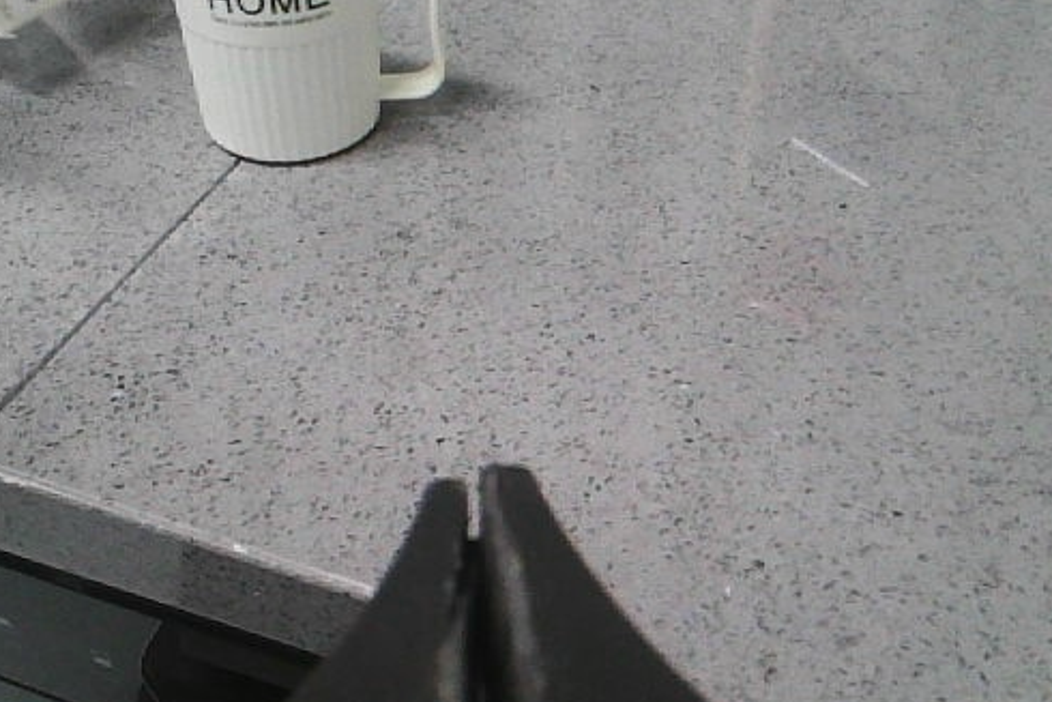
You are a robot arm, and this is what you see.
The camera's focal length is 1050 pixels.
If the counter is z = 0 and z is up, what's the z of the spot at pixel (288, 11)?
It's 7.0 cm up.
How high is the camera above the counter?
The camera is at 24.5 cm.
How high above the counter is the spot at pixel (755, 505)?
It's 0.0 cm up.
